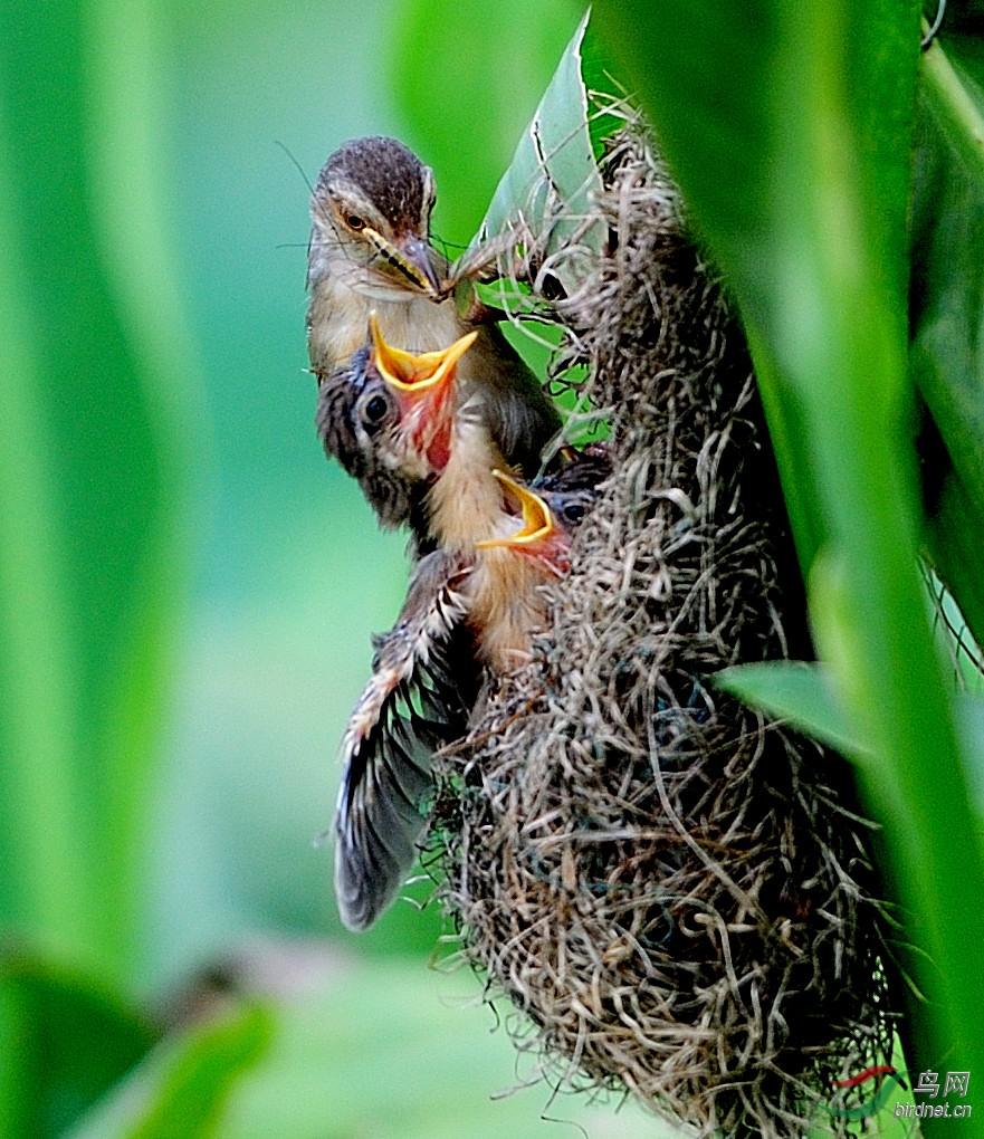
Input: What's the depth to the leaf attached to nest at (548, 176)?
A. 15.2 cm B. 28.4 cm
Output: B. 28.4 cm
Input: Straight-line distance, the leaf attached to nest at (548, 176) to point (744, 978)?
A. 10.7 cm B. 15.5 cm
Output: A. 10.7 cm
Input: Which one is more in the foreground, point (118, 352) or point (671, 536)?
A. point (671, 536) B. point (118, 352)
Output: A. point (671, 536)
Input: Tell me how far into the scene point (649, 839) sits, measured from the camera.
A. 18.3 cm B. 42.6 cm C. 27.9 cm
Output: C. 27.9 cm
